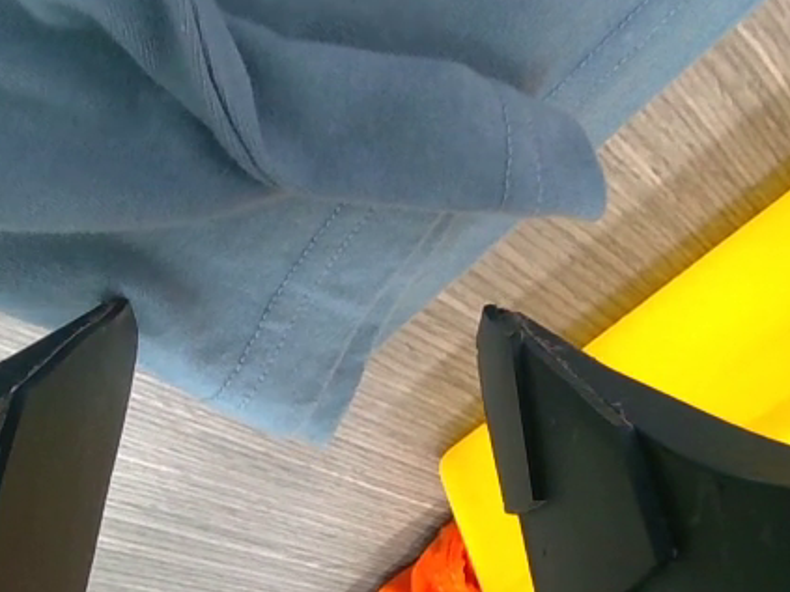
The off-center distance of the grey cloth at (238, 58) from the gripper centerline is 1.1 centimetres to the left.
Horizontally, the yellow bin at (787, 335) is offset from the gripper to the right.
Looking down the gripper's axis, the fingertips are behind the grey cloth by 1.9 centimetres.
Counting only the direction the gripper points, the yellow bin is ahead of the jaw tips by 0.6 centimetres.
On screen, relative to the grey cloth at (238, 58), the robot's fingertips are lower.
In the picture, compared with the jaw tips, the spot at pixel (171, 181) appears higher.
